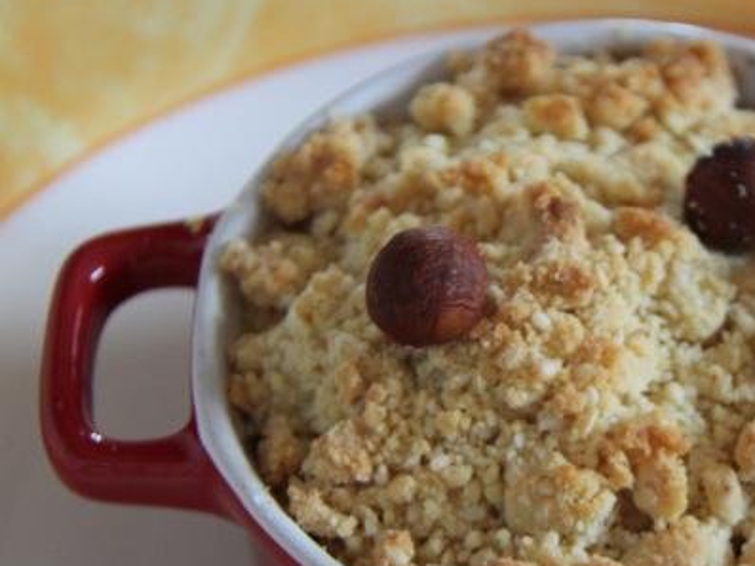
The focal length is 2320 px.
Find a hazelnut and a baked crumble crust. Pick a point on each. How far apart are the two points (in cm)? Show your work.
Hazelnut: at (426, 287), depth ≈ 26.3 cm
Baked crumble crust: at (609, 350), depth ≈ 27.0 cm
Offset in the image plane ≈ 2.2 cm
Depth offset = 27.0 - 26.3 = 0.7 cm
Straight-line distance = √(offset in the image plane² + depth offset²) = √(2.2² + 0.7²) = 2.3 cm
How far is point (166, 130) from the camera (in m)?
0.357
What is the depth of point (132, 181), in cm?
35.0
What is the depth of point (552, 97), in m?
0.301
